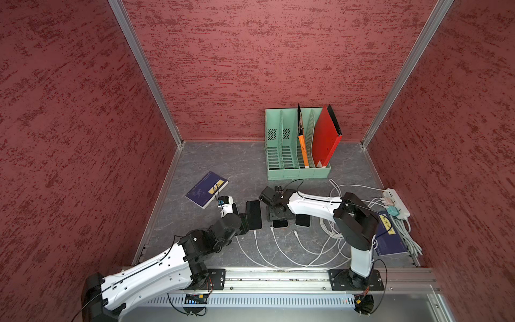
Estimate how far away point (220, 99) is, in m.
1.03
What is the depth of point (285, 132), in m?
1.14
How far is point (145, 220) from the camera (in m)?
0.94
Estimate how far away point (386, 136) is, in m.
1.07
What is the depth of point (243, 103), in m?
1.06
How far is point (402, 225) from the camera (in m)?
0.90
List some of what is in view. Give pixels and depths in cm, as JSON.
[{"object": "white power strip", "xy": [404, 213], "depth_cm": 90.0}, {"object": "red folder", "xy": [324, 136], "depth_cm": 99.9}, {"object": "orange folder", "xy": [300, 122], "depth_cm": 89.9}, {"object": "green file organizer", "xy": [284, 157], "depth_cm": 115.4}]
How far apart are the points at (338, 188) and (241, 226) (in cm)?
59.1
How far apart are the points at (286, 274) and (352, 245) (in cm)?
37.1
